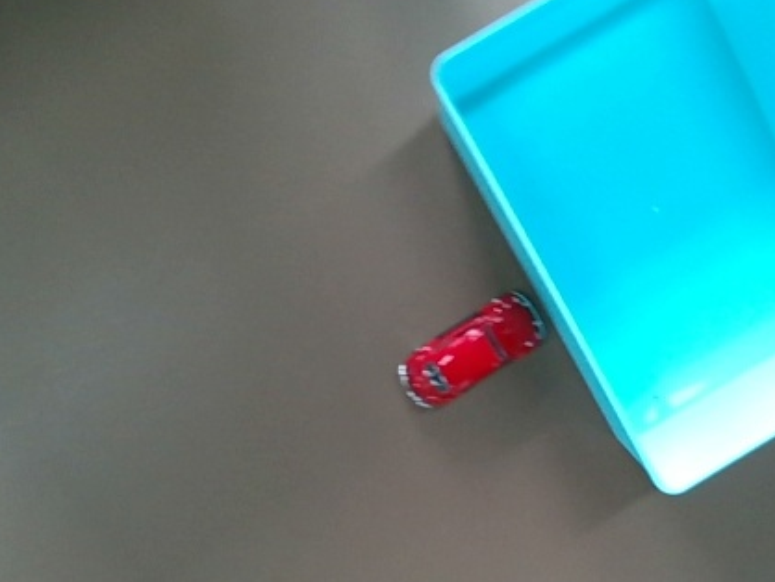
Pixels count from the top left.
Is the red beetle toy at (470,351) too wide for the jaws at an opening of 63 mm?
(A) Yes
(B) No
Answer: (B)
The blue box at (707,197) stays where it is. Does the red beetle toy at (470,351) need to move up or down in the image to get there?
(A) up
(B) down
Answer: (A)
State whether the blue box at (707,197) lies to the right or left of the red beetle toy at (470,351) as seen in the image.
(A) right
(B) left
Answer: (A)
